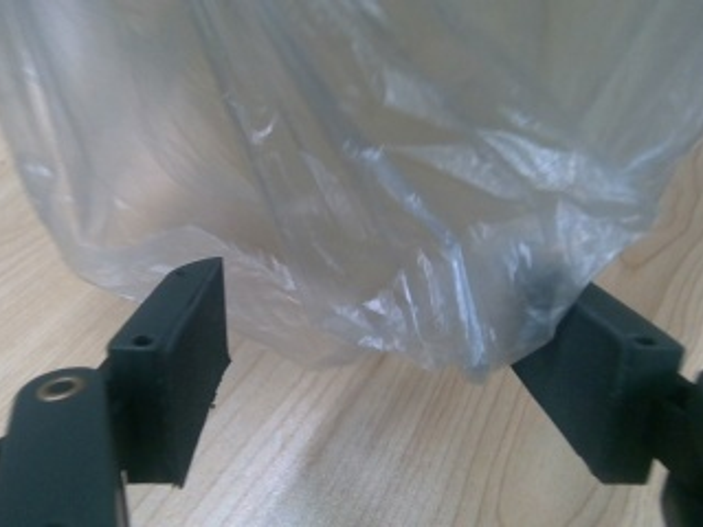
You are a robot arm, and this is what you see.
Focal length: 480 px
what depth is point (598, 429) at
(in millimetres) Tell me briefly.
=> Relative to the camera, point (598, 429) sits at a depth of 79 mm.
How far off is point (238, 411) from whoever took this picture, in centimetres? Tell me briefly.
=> Point (238, 411) appears at a camera distance of 15.7 cm.
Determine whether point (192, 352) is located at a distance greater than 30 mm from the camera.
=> yes
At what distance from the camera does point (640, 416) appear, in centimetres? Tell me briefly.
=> Along the camera's viewing axis, point (640, 416) is 7.5 cm out.
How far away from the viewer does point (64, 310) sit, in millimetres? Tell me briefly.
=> The distance from the camera to point (64, 310) is 185 mm.
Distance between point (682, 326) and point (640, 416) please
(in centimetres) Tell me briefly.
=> Taking depth into account, point (682, 326) and point (640, 416) are 10.5 cm apart.
